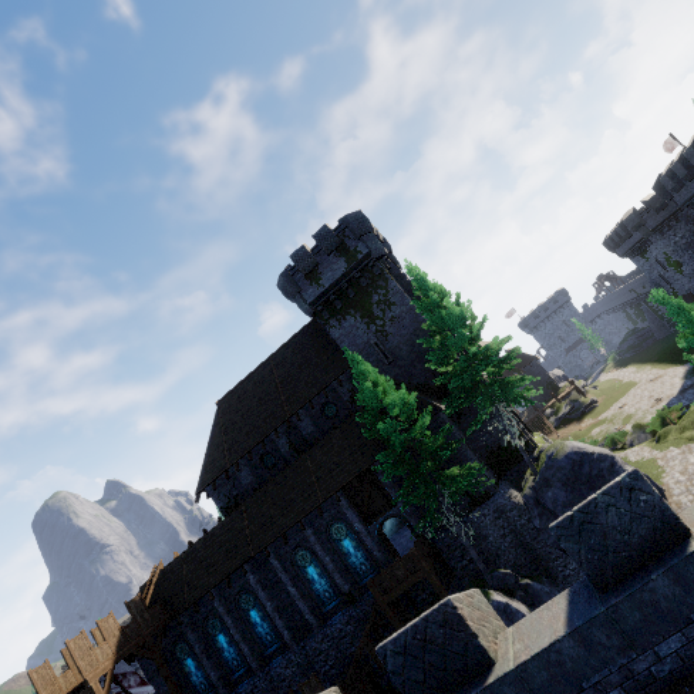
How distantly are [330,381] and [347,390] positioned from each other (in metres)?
1.32

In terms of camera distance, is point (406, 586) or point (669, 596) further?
point (406, 586)

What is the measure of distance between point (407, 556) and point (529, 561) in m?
6.64

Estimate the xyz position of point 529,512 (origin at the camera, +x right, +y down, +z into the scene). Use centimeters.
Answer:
(991, 892, 2415)

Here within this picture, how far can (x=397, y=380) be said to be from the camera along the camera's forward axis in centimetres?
3091

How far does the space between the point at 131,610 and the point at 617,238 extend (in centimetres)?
5765

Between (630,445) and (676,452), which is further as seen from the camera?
(630,445)

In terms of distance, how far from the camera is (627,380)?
6080 centimetres

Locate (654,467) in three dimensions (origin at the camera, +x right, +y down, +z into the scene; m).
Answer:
(19.29, 7.52, 27.28)

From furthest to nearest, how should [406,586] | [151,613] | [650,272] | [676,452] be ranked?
[650,272]
[151,613]
[676,452]
[406,586]

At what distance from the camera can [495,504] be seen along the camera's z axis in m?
25.4

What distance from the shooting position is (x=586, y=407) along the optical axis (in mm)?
57995

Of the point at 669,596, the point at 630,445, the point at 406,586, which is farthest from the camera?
the point at 630,445

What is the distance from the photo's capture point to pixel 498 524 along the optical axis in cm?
2519

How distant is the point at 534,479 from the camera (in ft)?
77.0

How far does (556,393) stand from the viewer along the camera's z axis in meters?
65.7

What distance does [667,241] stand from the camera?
4542cm

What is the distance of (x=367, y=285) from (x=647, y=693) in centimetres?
2796

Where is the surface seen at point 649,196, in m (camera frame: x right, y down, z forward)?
(32.34, -16.01, 45.61)

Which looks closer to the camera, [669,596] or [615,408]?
[669,596]

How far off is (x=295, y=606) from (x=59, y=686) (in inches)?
514

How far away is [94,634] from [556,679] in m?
33.7

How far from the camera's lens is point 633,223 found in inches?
1812
